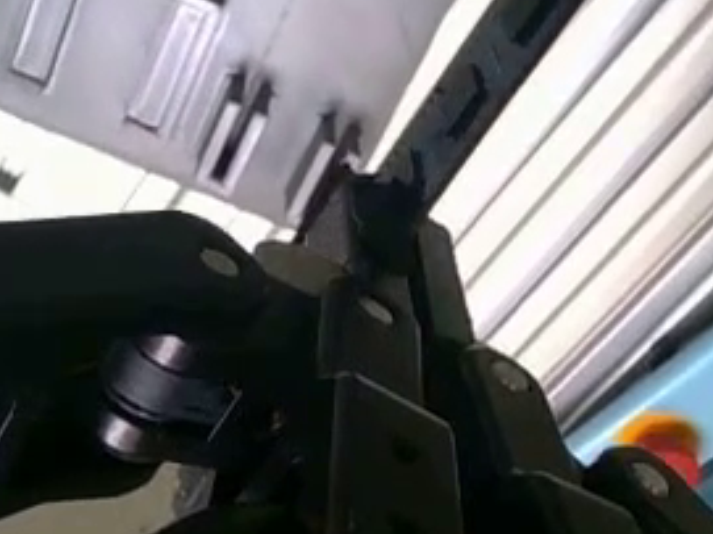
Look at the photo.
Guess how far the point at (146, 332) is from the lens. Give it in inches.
That's 4.0 in.
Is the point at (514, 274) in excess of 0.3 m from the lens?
Yes
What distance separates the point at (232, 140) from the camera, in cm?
The depth is 37.3 cm.
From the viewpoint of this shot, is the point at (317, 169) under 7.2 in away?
No
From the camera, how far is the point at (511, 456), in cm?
The point at (511, 456) sits about 10.8 cm away.
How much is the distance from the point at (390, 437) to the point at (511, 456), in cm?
Roughly 2.1 cm.
